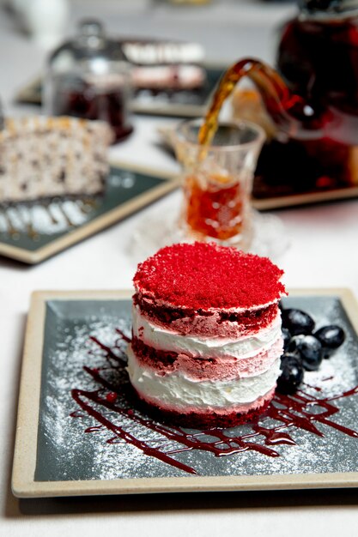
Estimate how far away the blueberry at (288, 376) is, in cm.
67.8
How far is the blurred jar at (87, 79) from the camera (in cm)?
102.3
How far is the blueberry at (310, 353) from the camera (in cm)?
69.7
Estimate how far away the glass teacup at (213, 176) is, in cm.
84.3
